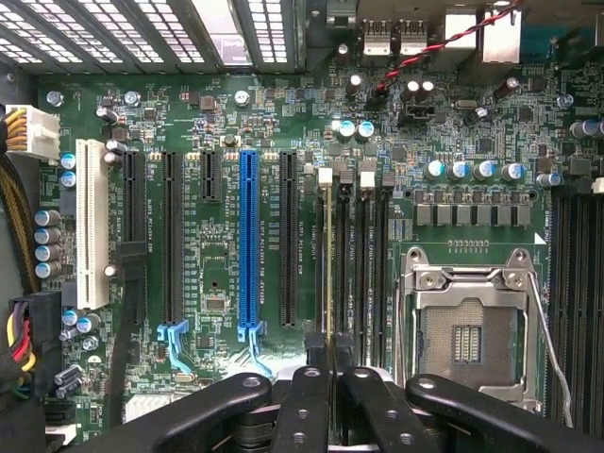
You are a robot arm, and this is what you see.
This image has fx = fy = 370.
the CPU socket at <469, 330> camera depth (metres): 0.20
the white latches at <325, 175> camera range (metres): 0.18
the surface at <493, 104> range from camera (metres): 0.20
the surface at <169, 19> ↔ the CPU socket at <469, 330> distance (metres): 0.20
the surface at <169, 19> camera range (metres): 0.14
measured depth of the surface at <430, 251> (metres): 0.20
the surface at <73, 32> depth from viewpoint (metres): 0.16
